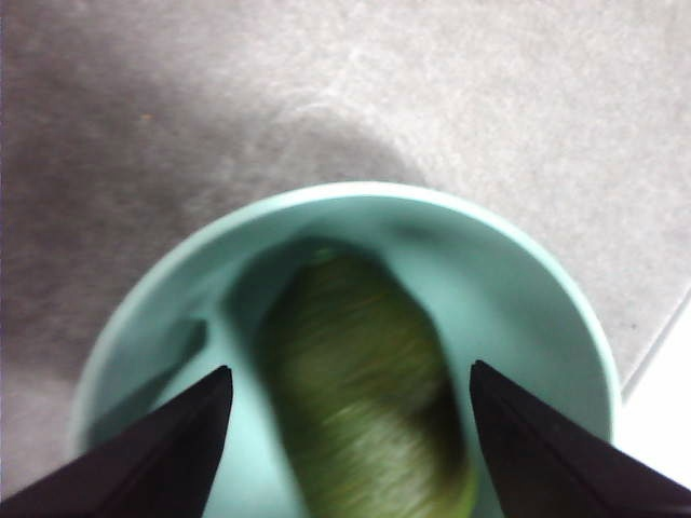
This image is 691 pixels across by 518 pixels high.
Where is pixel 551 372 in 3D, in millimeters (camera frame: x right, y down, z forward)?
(51, 29, 128)

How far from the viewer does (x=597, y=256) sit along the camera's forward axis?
173mm

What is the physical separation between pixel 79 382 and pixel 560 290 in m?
0.141

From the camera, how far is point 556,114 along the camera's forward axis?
0.545 ft

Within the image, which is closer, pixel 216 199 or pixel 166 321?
pixel 166 321

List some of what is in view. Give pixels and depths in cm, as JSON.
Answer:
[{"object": "avocado", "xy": [363, 393], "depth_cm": 11.0}]

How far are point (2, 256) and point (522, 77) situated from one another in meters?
0.171

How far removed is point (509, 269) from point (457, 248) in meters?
0.014

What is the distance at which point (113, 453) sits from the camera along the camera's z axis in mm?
82

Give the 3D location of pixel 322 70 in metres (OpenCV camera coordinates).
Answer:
(-0.010, -0.059, 0.154)

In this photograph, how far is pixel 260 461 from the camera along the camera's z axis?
0.524 feet

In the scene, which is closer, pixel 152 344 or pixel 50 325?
pixel 152 344

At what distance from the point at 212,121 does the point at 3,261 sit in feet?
0.244

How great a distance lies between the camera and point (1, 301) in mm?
147

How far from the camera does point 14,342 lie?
0.488 feet

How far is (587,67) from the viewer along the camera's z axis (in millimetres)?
166

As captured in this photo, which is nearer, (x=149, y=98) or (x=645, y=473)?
(x=645, y=473)

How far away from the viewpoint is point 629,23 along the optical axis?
6.56 inches
